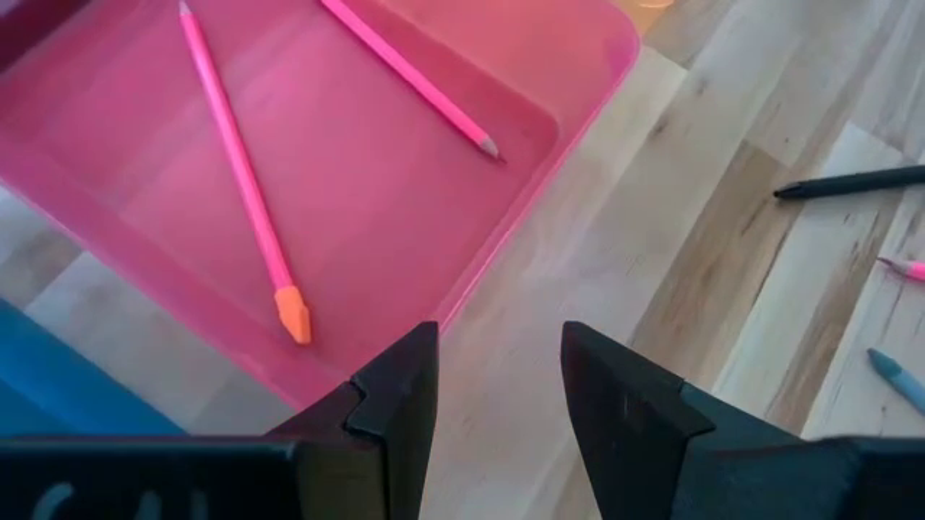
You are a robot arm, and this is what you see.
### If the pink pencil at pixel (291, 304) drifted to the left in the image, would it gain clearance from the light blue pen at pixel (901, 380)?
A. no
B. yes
B

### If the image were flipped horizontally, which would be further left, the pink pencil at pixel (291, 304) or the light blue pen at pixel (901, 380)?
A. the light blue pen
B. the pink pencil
A

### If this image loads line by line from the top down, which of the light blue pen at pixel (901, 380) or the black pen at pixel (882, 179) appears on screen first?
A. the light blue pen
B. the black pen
B

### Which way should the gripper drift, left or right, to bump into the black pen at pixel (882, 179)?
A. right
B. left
A

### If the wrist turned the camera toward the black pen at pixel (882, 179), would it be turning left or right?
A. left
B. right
B

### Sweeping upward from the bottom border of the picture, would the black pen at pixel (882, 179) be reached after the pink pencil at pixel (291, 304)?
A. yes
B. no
A

